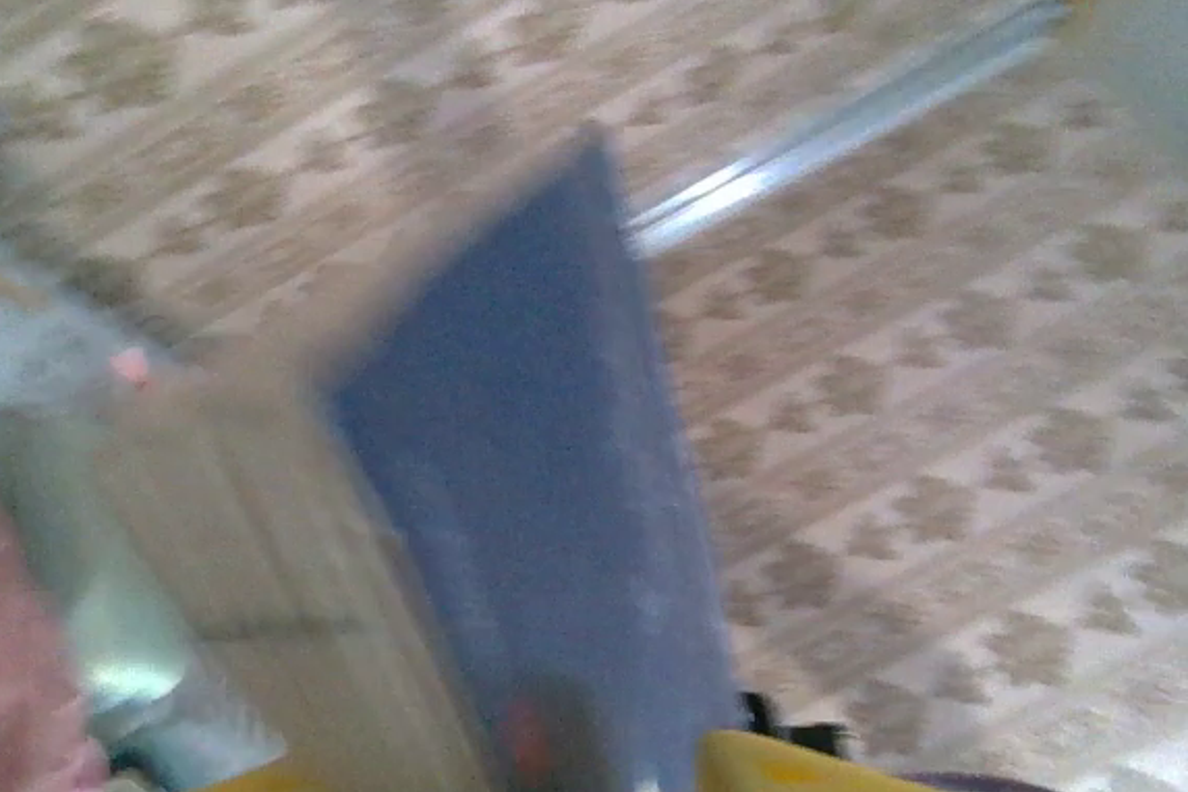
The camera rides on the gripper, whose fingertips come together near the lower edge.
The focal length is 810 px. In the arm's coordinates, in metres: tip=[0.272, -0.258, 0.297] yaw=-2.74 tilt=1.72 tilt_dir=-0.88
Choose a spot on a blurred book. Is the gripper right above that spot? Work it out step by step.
Blurred book: pixel (546, 494)
Spot straight below the gripper: (547, 769)
Offset right in the picture ≈ -0.028 m
Offset up in the picture ≈ -0.002 m
Picture right, in the arm's axes = (cos(yaw), sin(yaw)) = (cos(-2.74), sin(-2.74)) = (-0.920, -0.391)
Picture up, in the arm's axes = (-sin(yaw), cos(yaw)) = (0.391, -0.920)
Move = offset right × picture right + offset up × picture up = -0.028 × (-0.920, -0.391) + (-0.002) × (0.391, -0.920) = (0.025, 0.013) m
Target = tip + move = (0.272, -0.258) + (0.025, 0.013) = (0.297, -0.245) m
Length of the move = √(0.025² + 0.013²) = 0.028 m
Lined up (within 0.02 m)? 0.028 ≥ 0.02, so no
